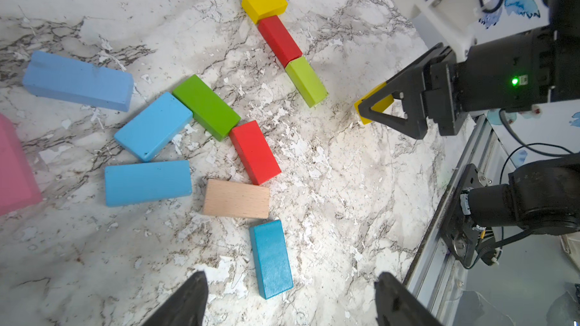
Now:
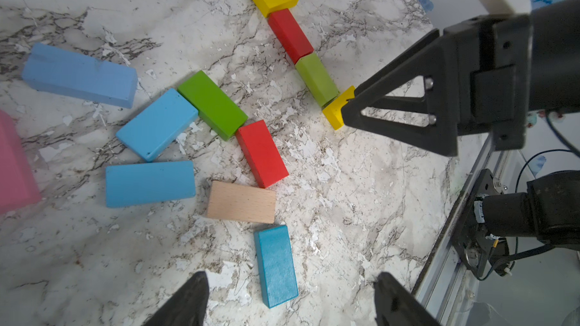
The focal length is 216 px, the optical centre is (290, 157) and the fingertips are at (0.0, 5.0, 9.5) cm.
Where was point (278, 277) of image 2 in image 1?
[274, 270]
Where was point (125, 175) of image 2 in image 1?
[124, 175]
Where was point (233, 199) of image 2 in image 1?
[228, 196]
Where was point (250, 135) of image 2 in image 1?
[243, 135]
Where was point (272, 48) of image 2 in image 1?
[263, 53]
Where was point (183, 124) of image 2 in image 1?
[178, 126]
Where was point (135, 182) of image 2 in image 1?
[133, 181]
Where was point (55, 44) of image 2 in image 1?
[53, 52]
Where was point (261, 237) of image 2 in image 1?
[256, 231]
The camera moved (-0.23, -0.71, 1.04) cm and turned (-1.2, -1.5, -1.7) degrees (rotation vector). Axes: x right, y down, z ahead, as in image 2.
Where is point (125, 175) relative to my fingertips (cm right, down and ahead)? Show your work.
In image 1: (124, 175)
Lens distortion: small
With the camera's turn undone = (124, 175) rotated by (1.2, 1.5, 1.7) degrees = (133, 165)
Shift in y = 165 - 175 = -10 px
Pixels from centre = 165 - 157 = 8 px
Depth = (focal length × move down - pixels from centre × move ahead) / shift = (216 × (-0.71) - 8 × 1.04) / (-10) = (-153.36 - 8.32) / (-10) = -161.68 / (-10) = 16.2 cm
Right of the camera = (x - centre x) × depth / focal length = (125 - 290) × 16.2 / 216 = -12.4 cm
Down from the camera = (y - centre y) × depth / focal length = (175 - 157) × 16.2 / 216 = 1.3 cm
Offset = (right, down, depth) - fingertips = (-12.4, 1.3, 16.2) - (0.0, 5.0, 9.5) = (-12.4, -3.7, 6.7) cm
Between the fingers? no
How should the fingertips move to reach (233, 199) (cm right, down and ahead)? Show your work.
In image 1: (228, 196)
Lens distortion: small
With the camera's turn undone = (228, 196) rotated by (1.2, 1.5, 1.7) degrees = (233, 189)
Shift in y = 189 - 199 = -10 px
Pixels from centre = 189 - 157 = 32 px
Depth = (focal length × move down - pixels from centre × move ahead) / shift = (216 × (-0.71) - 32 × 1.04) / (-10) = (-153.36 - 33.28) / (-10) = -186.64 / (-10) = 18.7 cm
Right of the camera ≈ -4.9 cm
Down from the camera ≈ 3.4 cm
Offset = (right, down, depth) - fingertips = (-4.9, 3.4, 18.7) - (0.0, 5.0, 9.5) = (-4.9, -1.6, 9.2) cm
Between the fingers? no
